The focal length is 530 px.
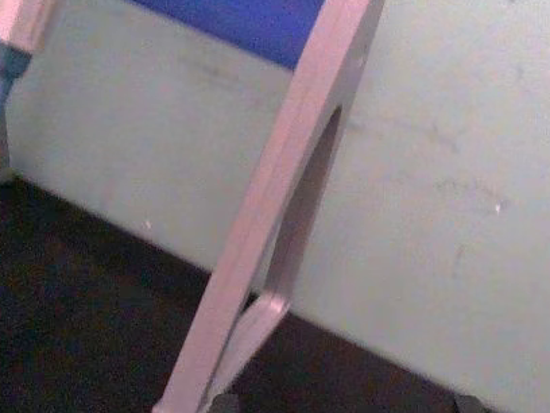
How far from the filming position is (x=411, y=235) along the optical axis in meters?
0.408

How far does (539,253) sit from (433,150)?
0.110m

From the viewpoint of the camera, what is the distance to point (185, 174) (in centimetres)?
46.5

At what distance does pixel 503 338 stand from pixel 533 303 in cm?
3.8

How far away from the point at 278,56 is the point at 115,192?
0.270m

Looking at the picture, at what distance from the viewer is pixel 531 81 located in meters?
0.352

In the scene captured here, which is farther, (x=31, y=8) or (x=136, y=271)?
(x=136, y=271)

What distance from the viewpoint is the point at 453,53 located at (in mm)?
365

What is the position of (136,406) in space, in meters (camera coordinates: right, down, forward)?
(-0.082, 0.120, 0.316)

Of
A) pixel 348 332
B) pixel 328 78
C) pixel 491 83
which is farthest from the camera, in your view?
pixel 348 332

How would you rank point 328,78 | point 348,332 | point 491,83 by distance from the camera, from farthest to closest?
point 348,332 > point 491,83 > point 328,78

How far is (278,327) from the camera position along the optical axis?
1.394 feet

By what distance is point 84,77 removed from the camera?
0.474m

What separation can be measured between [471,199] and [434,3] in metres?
0.139

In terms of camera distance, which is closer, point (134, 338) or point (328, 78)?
point (328, 78)

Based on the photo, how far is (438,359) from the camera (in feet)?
1.396

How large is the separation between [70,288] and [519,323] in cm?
34.1

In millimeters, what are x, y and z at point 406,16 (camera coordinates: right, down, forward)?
(92, -131, 370)

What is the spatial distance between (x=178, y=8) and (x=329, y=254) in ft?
0.736

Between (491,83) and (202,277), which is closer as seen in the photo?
(491,83)

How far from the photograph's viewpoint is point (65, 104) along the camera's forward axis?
488 mm

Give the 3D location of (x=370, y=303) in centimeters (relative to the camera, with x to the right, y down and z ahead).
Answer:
(7.9, 8.1, 43.4)

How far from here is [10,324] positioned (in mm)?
349
